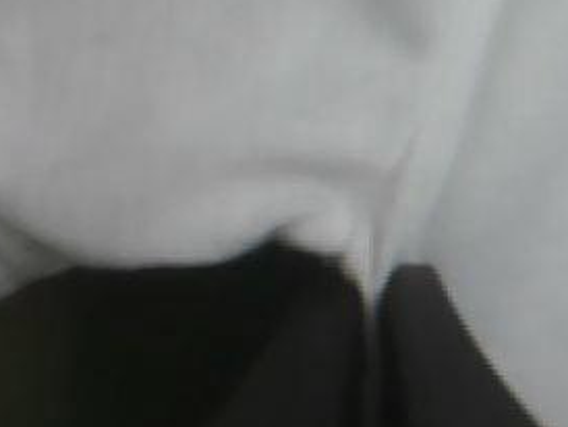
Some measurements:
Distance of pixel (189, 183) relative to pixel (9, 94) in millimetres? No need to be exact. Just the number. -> 26
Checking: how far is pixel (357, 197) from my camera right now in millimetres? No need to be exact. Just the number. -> 129
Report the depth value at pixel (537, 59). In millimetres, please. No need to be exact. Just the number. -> 132
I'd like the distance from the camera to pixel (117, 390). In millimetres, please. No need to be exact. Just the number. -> 148
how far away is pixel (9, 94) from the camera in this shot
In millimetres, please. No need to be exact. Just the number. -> 133
